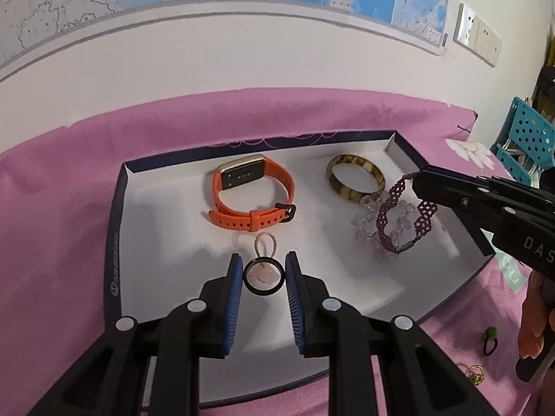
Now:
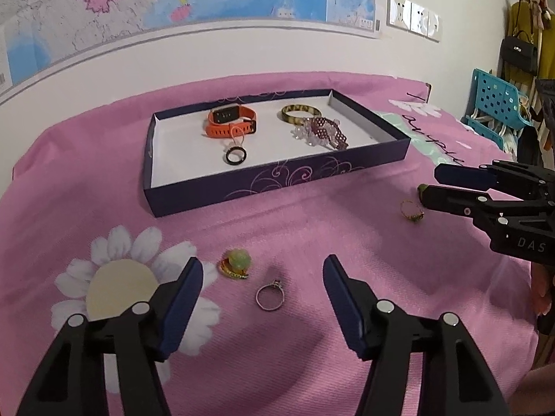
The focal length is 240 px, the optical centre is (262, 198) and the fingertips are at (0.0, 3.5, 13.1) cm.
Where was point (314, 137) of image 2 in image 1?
[384, 241]
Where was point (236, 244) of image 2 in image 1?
out of view
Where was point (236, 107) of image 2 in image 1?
[260, 163]
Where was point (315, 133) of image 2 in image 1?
[384, 228]
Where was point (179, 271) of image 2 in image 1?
out of view
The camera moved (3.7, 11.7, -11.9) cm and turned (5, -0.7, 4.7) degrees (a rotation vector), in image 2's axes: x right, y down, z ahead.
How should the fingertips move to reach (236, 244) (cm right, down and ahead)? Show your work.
In image 1: out of view, so can't triangulate
Depth ≈ 17.7 cm
Right of the camera = (x - centre x) · depth / focal length = (236 - 262) · 17.7 / 240 = -1.9 cm
Down from the camera = (y - centre y) · depth / focal length = (244 - 198) · 17.7 / 240 = 3.4 cm
Offset = (right, down, depth) - fingertips = (-1.9, 3.4, 17.7) - (0.0, 3.5, 13.1) = (-1.9, -0.1, 4.6) cm
Between the fingers? no
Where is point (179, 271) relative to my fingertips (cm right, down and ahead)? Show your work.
In image 1: out of view, so can't triangulate
Depth ≈ 15.7 cm
Right of the camera ≈ -5.8 cm
Down from the camera ≈ 5.2 cm
Offset = (right, down, depth) - fingertips = (-5.8, 5.2, 15.7) - (0.0, 3.5, 13.1) = (-5.8, 1.7, 2.6) cm
Between the fingers? no
